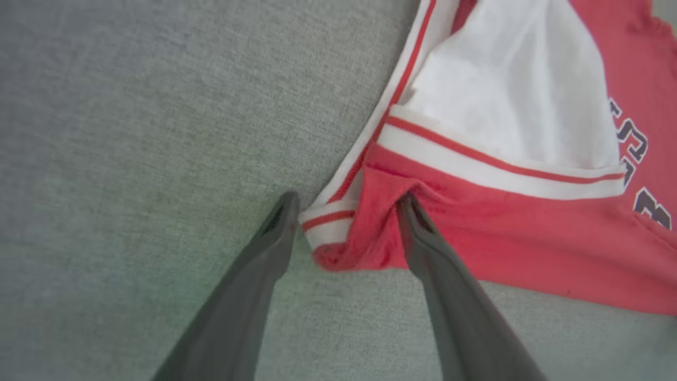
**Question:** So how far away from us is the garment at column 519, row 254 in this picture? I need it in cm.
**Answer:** roughly 13.7 centimeters

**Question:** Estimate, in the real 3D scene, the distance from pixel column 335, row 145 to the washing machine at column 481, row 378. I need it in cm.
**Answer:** no washing machine visible

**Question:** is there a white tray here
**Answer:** nope

